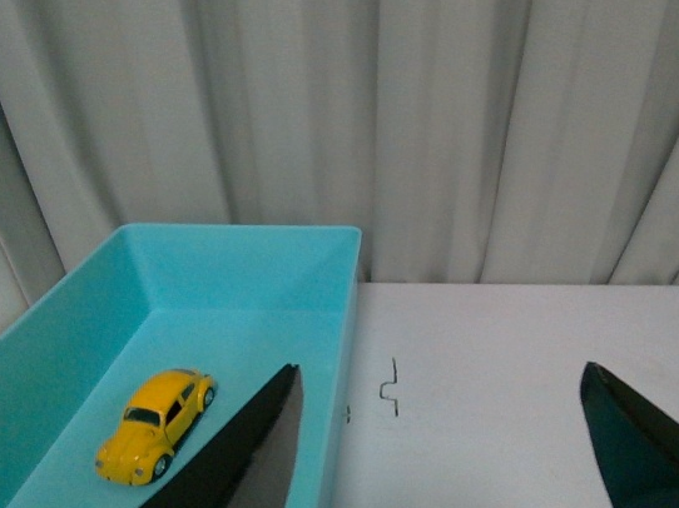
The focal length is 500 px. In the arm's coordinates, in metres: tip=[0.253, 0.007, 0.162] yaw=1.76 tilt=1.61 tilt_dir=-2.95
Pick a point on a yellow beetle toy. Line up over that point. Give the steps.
Yellow beetle toy: at (154, 426)
Going straight down, the gripper lands: below the picture
Gap right in the picture ≈ -0.173 m
Gap up in the picture ≈ 0.185 m
Picture right, in the arm's axes = (cos(yaw), sin(yaw)) = (cos(1.76), sin(1.76)) = (-0.188, 0.982)
Picture up, in the arm's axes = (-sin(yaw), cos(yaw)) = (-0.982, -0.188)
Move = gap right · picture right + gap up · picture up = -0.173 · (-0.188, 0.982) + 0.185 · (-0.982, -0.188) = (-0.149, -0.205) m
New position = tip + move = (0.253, 0.007) + (-0.149, -0.205) = (0.104, -0.198) m
Distance to move = √((-0.149)² + (-0.205)²) = 0.253 m
Lined up before moving (within 0.02 m)? 0.253 ≥ 0.02, so no
